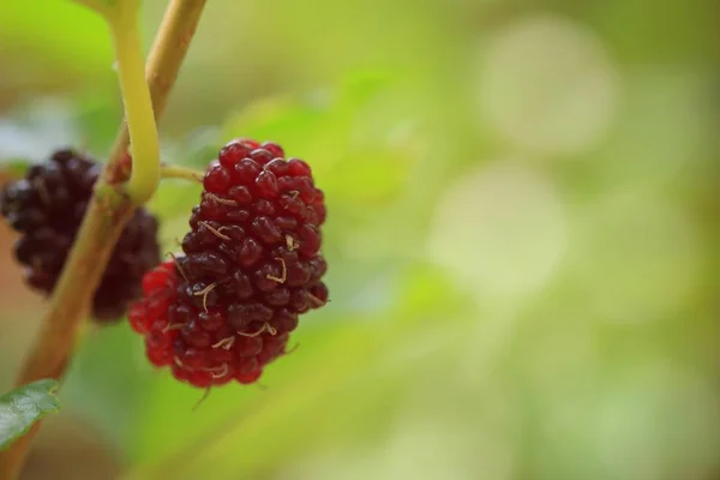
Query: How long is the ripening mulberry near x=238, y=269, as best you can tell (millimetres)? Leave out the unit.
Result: 22
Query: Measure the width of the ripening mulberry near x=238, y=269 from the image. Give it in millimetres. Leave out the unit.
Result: 14
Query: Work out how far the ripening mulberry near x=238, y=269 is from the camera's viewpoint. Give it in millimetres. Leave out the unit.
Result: 111
